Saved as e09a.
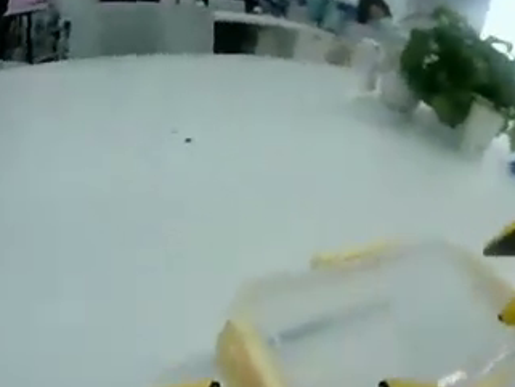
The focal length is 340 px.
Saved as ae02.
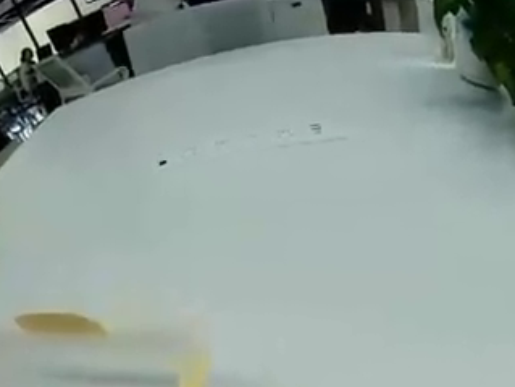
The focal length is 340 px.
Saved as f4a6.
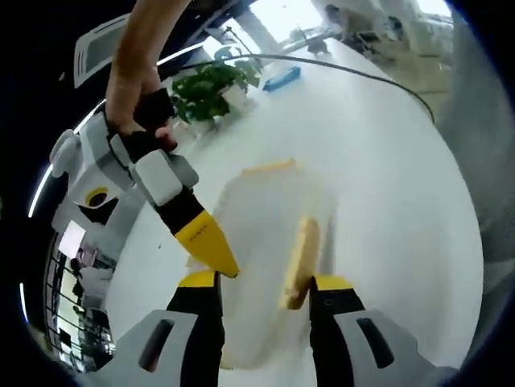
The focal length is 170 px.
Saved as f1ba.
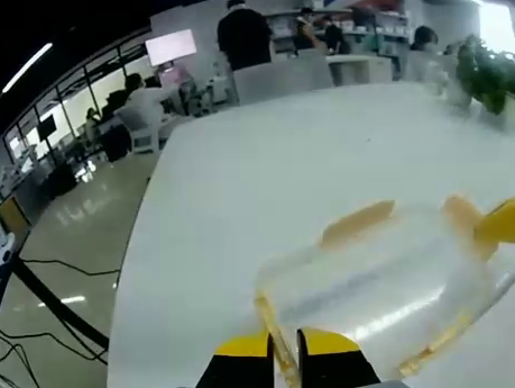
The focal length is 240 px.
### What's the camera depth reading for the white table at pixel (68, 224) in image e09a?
26.9 cm

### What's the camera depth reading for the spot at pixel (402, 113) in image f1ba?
57.7 cm

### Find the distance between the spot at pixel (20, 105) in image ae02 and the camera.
391.1 cm

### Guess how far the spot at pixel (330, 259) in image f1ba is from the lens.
21.7 cm

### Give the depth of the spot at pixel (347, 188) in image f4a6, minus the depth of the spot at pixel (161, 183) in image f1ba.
-33.8 cm

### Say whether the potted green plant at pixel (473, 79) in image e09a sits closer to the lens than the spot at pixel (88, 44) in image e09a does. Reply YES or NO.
YES

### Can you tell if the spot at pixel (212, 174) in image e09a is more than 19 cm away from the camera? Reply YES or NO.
YES

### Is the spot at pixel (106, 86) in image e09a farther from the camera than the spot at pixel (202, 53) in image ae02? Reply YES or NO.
NO

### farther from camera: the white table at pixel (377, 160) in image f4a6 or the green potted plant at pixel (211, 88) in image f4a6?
The green potted plant

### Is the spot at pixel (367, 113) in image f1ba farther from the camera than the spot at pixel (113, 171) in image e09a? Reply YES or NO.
YES

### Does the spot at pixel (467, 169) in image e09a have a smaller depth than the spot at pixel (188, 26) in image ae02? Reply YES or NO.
YES

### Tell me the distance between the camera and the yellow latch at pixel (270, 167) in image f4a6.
28.8 cm

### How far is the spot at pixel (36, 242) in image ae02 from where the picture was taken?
36.7 cm

